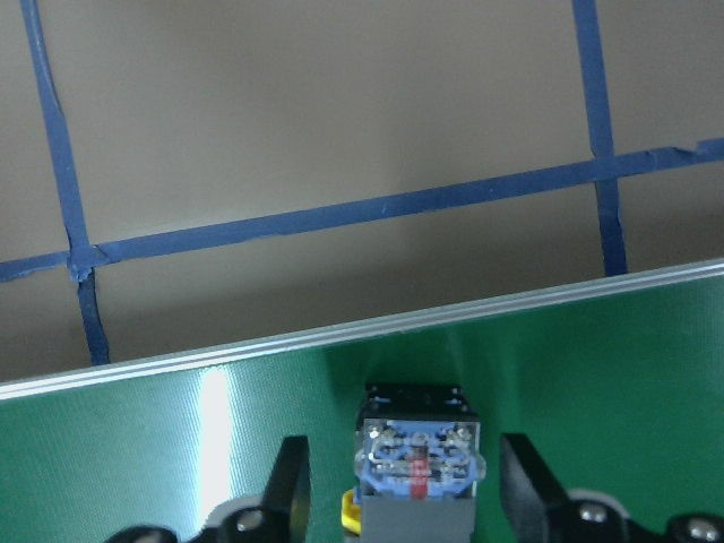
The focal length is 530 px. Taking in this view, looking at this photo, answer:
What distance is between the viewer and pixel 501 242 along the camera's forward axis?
0.240 metres

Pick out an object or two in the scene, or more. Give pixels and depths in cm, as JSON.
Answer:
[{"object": "block", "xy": [419, 464], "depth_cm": 16.1}]

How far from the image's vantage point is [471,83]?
0.234 meters

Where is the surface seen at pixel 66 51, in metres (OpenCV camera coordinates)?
(-0.135, -0.100, 0.237)

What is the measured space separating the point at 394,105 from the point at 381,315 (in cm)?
9.5

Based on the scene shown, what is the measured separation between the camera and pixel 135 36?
23.5cm

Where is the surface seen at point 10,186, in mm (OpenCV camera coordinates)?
(-164, -40, 243)

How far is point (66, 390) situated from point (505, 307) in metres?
0.152

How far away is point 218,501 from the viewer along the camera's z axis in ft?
0.600

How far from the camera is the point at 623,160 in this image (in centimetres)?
23.5

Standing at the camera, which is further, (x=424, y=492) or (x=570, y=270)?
(x=570, y=270)

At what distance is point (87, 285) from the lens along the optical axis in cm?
24.7

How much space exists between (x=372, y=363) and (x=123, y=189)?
0.148 metres

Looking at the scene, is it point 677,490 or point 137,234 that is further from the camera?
point 137,234

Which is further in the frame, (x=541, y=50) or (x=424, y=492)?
(x=541, y=50)

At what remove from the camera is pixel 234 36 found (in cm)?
23.4

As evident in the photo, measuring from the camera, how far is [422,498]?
0.161m

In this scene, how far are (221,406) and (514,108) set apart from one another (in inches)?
6.87
